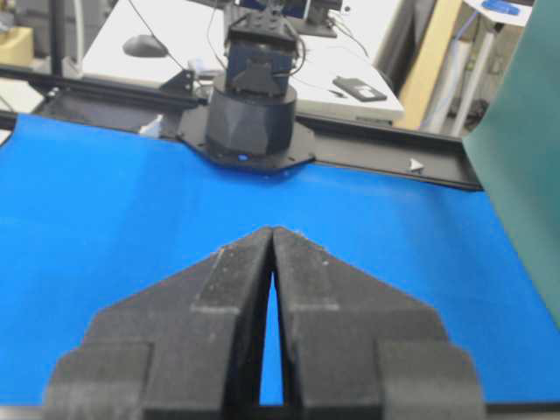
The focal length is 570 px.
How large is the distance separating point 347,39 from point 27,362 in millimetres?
1369

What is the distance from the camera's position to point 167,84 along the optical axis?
943mm

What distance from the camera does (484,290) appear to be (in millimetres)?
627

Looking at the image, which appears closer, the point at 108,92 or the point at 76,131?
the point at 76,131

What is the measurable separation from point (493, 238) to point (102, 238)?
477 millimetres

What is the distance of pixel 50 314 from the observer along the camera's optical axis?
1.605 feet

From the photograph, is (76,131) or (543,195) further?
(76,131)

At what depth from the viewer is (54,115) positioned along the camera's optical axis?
2.690 feet

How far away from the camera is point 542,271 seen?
0.63m

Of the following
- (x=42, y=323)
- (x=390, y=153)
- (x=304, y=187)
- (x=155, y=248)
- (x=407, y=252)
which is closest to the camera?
(x=42, y=323)

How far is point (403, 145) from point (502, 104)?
0.682ft

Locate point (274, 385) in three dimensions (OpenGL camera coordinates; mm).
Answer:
(-2, -138, -470)

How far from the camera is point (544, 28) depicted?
0.66 metres

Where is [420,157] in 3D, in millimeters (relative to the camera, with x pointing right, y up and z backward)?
(230, 97, -908)

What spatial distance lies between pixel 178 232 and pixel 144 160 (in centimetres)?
16.4

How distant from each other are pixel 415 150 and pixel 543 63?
0.29 metres

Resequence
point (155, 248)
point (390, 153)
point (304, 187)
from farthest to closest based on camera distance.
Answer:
point (390, 153), point (304, 187), point (155, 248)

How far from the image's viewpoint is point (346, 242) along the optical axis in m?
0.66

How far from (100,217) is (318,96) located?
0.68 metres

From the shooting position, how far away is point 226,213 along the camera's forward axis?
2.195 feet

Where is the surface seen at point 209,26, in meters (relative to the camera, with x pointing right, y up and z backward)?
(-0.149, 0.427, -1.268)

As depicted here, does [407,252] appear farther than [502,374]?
Yes

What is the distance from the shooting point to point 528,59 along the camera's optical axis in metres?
0.69
